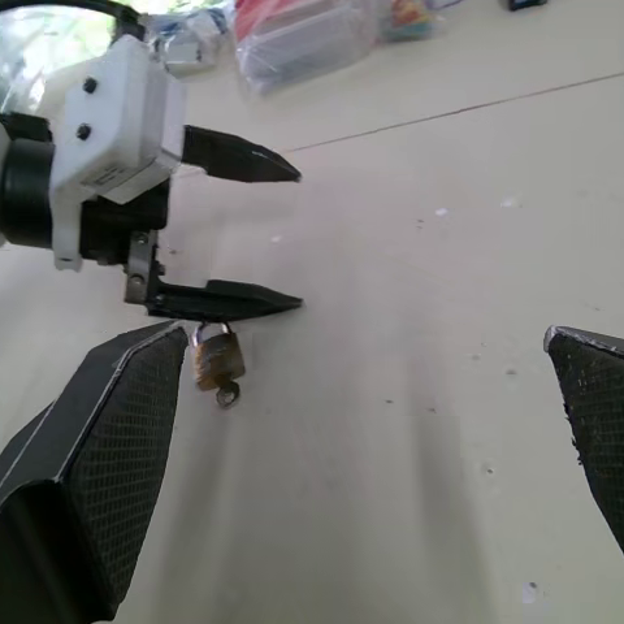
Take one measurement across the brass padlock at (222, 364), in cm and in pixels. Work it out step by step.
Physical size ≈ 2.4 cm
Edge pixels: (193, 368), (244, 361)
Apparent size = sqrt((244 - 193)^2 + (368 - 361)^2) = 51 px
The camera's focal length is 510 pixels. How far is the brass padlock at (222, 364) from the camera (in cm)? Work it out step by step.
Distance = focal length * physical size / apparent size = 510 * 2.4 / 51 = 24.0 cm
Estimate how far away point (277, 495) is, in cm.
18.7
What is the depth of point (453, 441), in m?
0.181
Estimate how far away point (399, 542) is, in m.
0.164
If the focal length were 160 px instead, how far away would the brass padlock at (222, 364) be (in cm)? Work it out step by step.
Distance = focal length * physical size / apparent size = 160 * 2.4 / 51 = 7.5 cm
